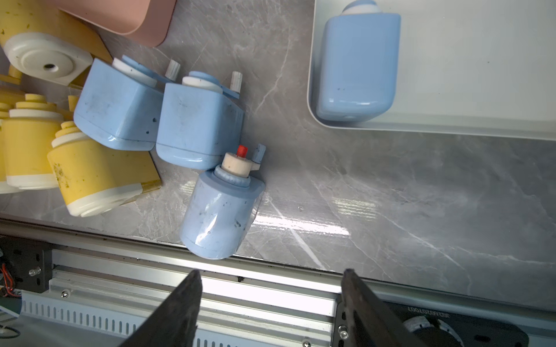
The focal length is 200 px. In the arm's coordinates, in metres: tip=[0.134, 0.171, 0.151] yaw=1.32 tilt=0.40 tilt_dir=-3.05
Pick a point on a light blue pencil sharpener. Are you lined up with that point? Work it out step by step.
Light blue pencil sharpener: at (356, 87)
Going straight down, the gripper lands at: (290, 204)
Error right in the image ≈ 0.050 m
Error up in the image ≈ 0.103 m
Image right, in the arm's axes = (cos(yaw), sin(yaw)) = (cos(1.32), sin(1.32)) = (0.248, 0.969)
Image up, in the arm's axes = (-sin(yaw), cos(yaw)) = (-0.969, 0.248)
Move = error right × image right + error up × image up = 0.050 × (0.248, 0.969) + 0.103 × (-0.969, 0.248) = (-0.087, 0.074) m
New position = tip + move = (0.134, 0.171) + (-0.087, 0.074) = (0.047, 0.245) m
Length of the move = √((-0.087)² + 0.074²) = 0.114 m
Lined up (within 0.02 m)? 0.114 ≥ 0.02, so no
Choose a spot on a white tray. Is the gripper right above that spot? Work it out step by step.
White tray: at (477, 63)
Going straight down, the gripper lands at: (290, 204)
Error right in the image ≈ 0.188 m
Error up in the image ≈ 0.144 m
Image right, in the arm's axes = (cos(yaw), sin(yaw)) = (cos(1.32), sin(1.32)) = (0.248, 0.969)
Image up, in the arm's axes = (-sin(yaw), cos(yaw)) = (-0.969, 0.248)
Move = error right × image right + error up × image up = 0.188 × (0.248, 0.969) + 0.144 × (-0.969, 0.248) = (-0.093, 0.218) m
New position = tip + move = (0.134, 0.171) + (-0.093, 0.218) = (0.041, 0.389) m
Length of the move = √((-0.093)² + 0.218²) = 0.237 m
Lined up (within 0.02 m)? 0.237 ≥ 0.02, so no
